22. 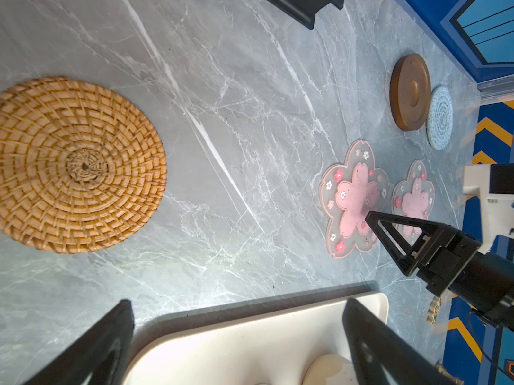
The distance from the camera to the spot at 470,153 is 0.565 meters.
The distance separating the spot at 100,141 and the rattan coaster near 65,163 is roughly 0.025 meters.
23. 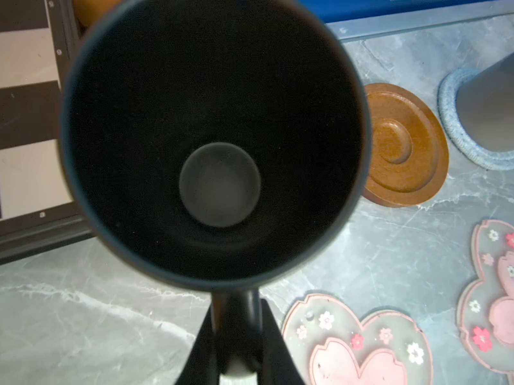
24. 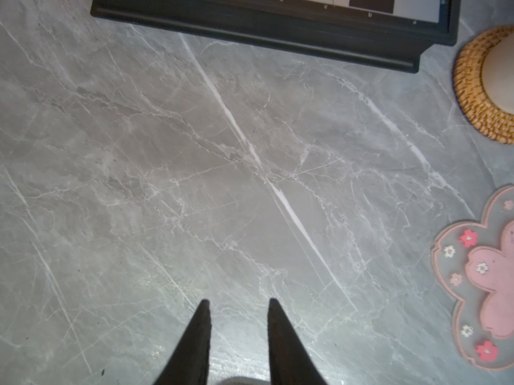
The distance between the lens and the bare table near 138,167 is 0.191 meters.
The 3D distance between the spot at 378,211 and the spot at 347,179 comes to 0.039 meters.
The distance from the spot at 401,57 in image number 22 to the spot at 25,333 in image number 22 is 0.513 meters.
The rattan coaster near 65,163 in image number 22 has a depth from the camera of 0.132 meters.
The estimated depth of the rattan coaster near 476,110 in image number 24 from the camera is 0.216 meters.
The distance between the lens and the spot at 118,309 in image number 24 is 0.184 meters.
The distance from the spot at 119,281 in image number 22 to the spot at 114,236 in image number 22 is 0.034 meters.
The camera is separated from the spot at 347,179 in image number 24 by 0.208 meters.
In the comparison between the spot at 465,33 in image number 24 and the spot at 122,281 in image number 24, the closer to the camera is the spot at 122,281 in image number 24.
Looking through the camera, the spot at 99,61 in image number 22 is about 0.139 meters away.
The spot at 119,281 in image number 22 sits 0.159 meters from the camera.
